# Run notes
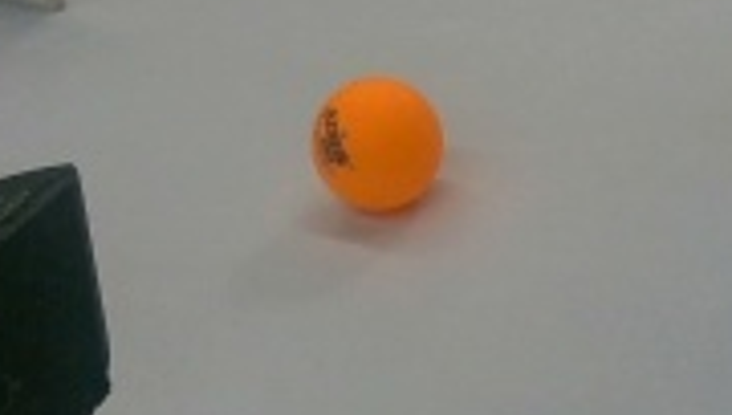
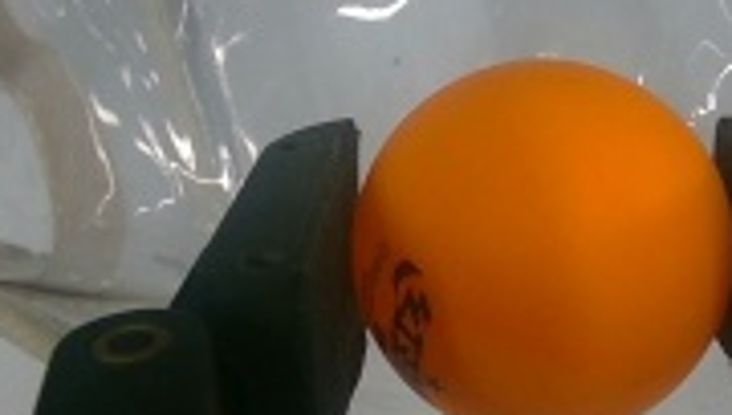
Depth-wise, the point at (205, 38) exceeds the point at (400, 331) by 0.229 meters.
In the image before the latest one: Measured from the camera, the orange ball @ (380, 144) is 0.256 meters away.
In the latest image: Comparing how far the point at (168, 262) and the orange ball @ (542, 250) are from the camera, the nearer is the orange ball @ (542, 250).
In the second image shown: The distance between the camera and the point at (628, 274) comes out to 0.080 meters.
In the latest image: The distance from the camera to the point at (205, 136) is 0.312 meters.
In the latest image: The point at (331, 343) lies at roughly 0.084 meters from the camera.
